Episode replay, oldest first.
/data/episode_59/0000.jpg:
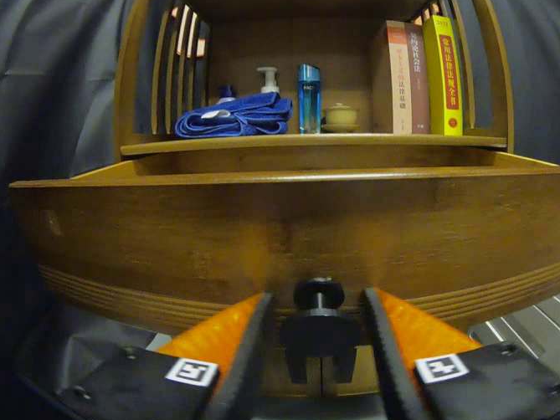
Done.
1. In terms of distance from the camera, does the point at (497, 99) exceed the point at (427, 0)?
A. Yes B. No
B
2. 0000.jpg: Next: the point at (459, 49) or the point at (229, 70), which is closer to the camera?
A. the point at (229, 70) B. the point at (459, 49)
B
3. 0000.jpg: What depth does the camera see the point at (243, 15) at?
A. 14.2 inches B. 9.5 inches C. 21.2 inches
C
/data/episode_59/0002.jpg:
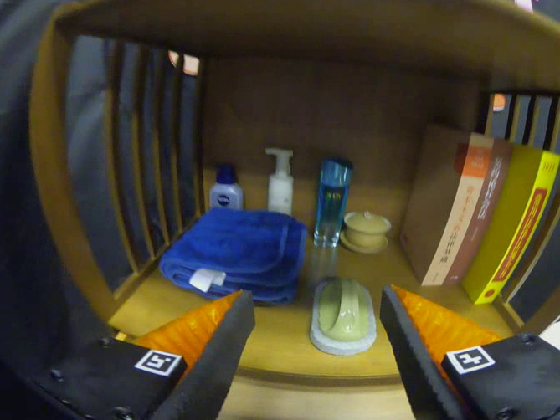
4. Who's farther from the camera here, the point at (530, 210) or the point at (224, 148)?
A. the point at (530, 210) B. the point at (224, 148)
B
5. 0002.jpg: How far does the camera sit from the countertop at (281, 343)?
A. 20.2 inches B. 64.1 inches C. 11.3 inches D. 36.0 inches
C
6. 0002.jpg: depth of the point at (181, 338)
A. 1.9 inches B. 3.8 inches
B
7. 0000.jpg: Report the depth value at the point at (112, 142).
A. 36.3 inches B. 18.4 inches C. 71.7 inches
A
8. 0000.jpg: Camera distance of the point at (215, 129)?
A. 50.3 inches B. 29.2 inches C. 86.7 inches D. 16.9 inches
D
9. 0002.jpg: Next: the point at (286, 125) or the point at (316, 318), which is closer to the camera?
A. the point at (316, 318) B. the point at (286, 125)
A
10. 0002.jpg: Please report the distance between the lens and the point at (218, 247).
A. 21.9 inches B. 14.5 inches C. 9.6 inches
B
